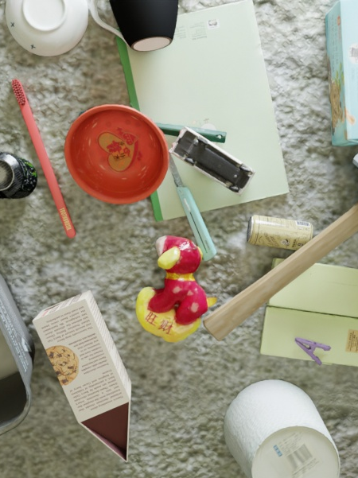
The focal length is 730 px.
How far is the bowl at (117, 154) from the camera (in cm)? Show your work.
Edges: (64, 155), (169, 155)
True size ≈ 13.1 cm
Apparent size = 169 - 64 = 105 px
Distance = focal length × true size / apparent size = 730 × 13.1 / 105 = 91.1 cm
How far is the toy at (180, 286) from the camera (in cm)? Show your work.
Edges: (175, 235), (175, 342)
True size ≈ 13.7 cm
Apparent size = 342 - 235 = 107 px
Distance = focal length × true size / apparent size = 730 × 13.7 / 107 = 93.5 cm
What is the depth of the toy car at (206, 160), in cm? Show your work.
Edges: (176, 139), (248, 183)
True size ≈ 10.7 cm
Apparent size = √((248 - 176)² + (183 - 139)²) = 84 px
Distance = focal length × true size / apparent size = 730 × 10.7 / 84 = 93.0 cm
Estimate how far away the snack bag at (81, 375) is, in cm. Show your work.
Edges: (57, 303), (126, 459)
True size ≈ 21.8 cm
Apparent size = √((126 - 57)² + (459 - 303)²) = 171 px
Distance = focal length × true size / apparent size = 730 × 21.8 / 171 = 93.1 cm
